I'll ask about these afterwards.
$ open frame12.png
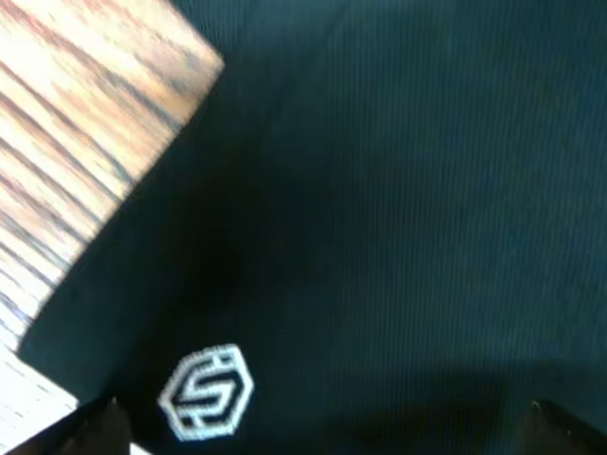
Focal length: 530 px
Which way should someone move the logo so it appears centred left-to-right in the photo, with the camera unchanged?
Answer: right
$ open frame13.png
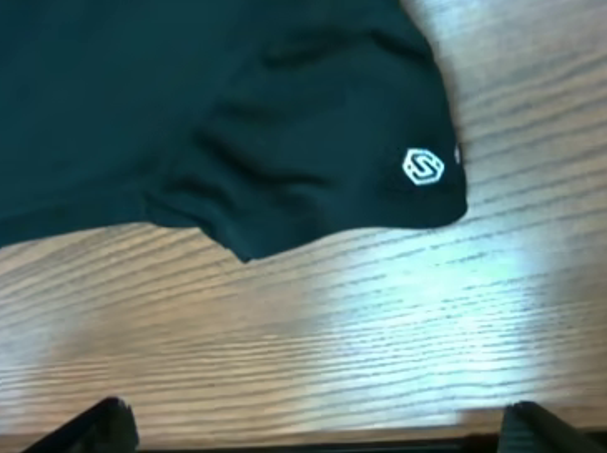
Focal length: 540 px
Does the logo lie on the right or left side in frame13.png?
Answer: right
